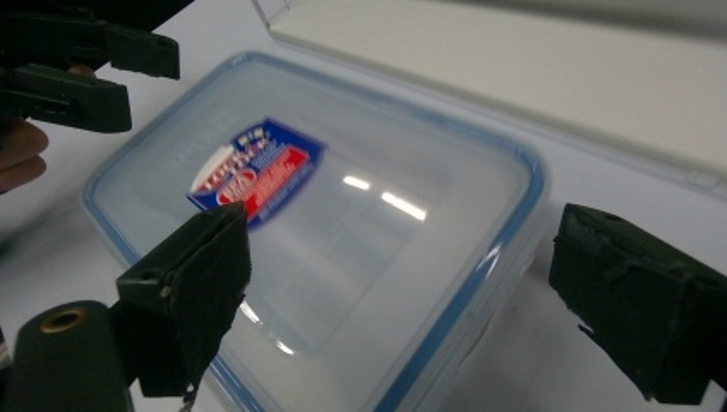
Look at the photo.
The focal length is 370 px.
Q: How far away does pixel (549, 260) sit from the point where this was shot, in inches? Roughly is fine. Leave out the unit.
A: 7
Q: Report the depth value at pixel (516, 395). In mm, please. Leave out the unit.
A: 146
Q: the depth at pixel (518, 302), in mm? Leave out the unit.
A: 165
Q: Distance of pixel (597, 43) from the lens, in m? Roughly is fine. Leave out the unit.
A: 0.22
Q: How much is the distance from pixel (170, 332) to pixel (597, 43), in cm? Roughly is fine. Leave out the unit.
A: 26
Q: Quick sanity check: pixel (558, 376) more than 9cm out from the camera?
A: Yes.
